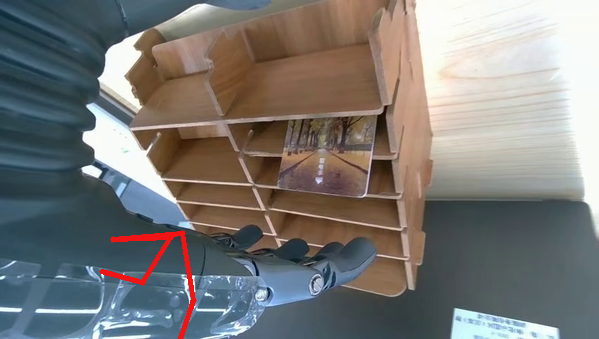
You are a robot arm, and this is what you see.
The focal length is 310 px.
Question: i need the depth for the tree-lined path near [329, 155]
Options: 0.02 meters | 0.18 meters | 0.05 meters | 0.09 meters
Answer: 0.18 meters

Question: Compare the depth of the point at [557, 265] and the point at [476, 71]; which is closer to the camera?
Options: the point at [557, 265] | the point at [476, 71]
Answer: the point at [476, 71]

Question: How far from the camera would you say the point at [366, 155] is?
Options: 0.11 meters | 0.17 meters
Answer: 0.17 meters

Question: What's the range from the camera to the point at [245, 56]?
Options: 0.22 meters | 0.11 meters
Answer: 0.22 meters

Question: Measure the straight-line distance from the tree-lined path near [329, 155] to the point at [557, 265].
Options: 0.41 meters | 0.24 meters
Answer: 0.24 meters

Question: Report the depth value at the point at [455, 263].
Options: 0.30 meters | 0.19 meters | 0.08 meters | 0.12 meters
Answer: 0.30 meters

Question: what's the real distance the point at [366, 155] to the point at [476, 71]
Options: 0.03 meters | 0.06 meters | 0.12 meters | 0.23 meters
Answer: 0.12 meters

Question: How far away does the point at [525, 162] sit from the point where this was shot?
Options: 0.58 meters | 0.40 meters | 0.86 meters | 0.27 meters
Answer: 0.27 meters

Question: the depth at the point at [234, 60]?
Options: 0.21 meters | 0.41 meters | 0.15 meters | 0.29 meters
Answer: 0.21 meters

